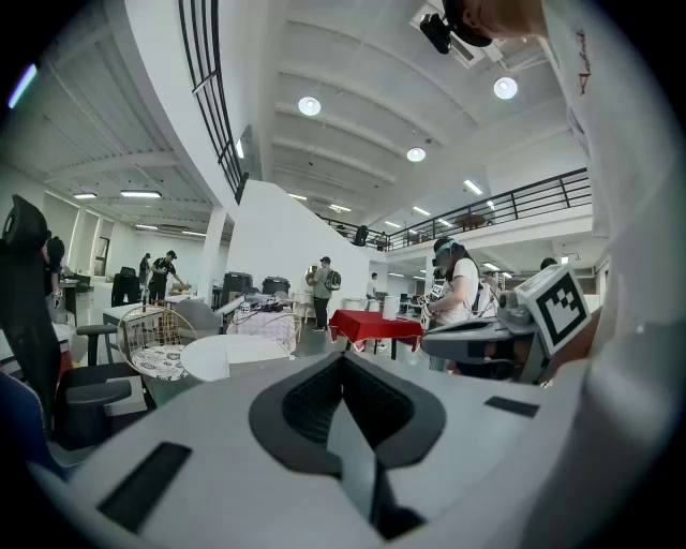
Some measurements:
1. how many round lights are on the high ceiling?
there are three round lights on the high ceiling.
2. Tell me if pixel (x=452, y=312) is nearer to the camera than 0.4 meters. Reply YES or NO.
NO
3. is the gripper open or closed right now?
it looks closed, with the finger tips meeting.
4. Quick check: how far is pixel (x=459, y=286) from pixel (x=259, y=184)?
The vector from pixel (x=459, y=286) to pixel (x=259, y=184) has a length of 4.96 meters.
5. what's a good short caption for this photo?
fisheye gripper view of a busy, bright workspace
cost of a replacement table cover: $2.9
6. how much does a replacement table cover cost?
a replacement table cover costs $2.9.
7. Figure out whether the round table located at (x=232, y=352) or pixel (x=355, y=282) is nearer the camera.
Between pixel (x=355, y=282) and the round table located at (x=232, y=352), the one more in the foreground is the round table located at (x=232, y=352).
8. Can you measure the round table located at (x=232, y=352) to pixel (x=302, y=282)?
Going straight from the round table located at (x=232, y=352) to pixel (x=302, y=282) covers 3.67 meters.
